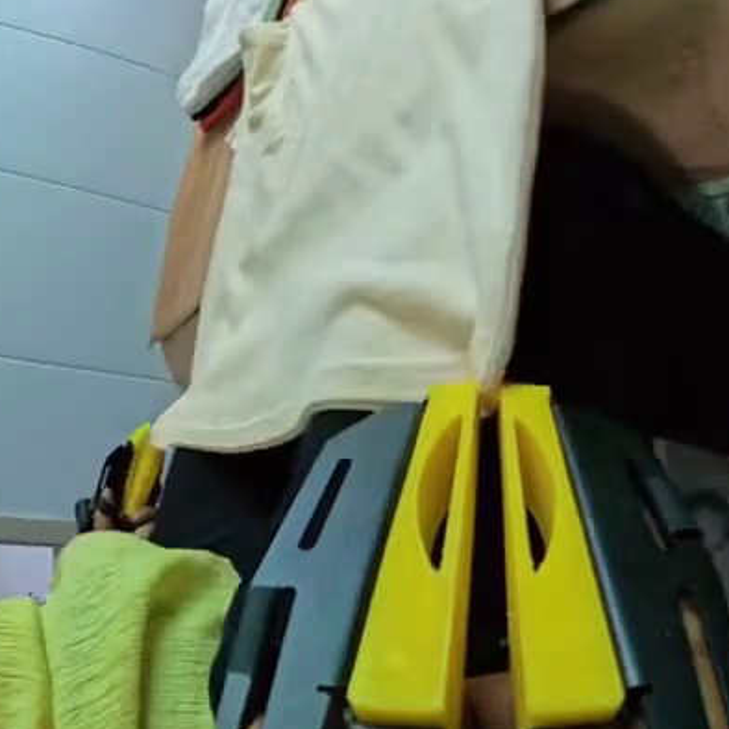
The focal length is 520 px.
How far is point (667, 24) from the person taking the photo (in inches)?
8.38

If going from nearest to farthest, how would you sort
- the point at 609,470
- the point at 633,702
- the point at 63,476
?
the point at 633,702 < the point at 609,470 < the point at 63,476

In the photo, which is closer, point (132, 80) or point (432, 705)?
point (432, 705)

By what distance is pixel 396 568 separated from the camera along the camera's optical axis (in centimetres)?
7.6

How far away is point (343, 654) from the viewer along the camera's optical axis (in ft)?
0.213

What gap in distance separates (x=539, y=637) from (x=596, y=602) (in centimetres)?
1.0

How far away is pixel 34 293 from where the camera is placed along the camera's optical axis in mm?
1332

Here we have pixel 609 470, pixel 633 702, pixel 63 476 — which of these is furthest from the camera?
pixel 63 476

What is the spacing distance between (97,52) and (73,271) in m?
0.753

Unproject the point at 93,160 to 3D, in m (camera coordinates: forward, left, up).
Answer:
(1.468, 0.854, 0.623)

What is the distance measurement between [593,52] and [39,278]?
4.973ft

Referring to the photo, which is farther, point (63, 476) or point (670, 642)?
point (63, 476)

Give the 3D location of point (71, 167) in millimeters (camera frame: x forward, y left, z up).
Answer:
(1426, 905, 590)

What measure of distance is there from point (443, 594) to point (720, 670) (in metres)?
0.041

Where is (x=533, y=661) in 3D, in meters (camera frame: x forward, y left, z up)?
(0.058, -0.021, -0.039)

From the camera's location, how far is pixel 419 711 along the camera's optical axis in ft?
0.185

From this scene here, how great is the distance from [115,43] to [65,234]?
0.702m

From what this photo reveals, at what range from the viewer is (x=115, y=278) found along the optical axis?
58.35 inches

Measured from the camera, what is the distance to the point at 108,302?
1.460 meters

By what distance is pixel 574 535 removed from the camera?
2.94 inches

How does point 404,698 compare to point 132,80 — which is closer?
point 404,698

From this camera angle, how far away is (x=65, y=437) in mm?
1333

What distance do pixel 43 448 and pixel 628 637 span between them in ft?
5.078
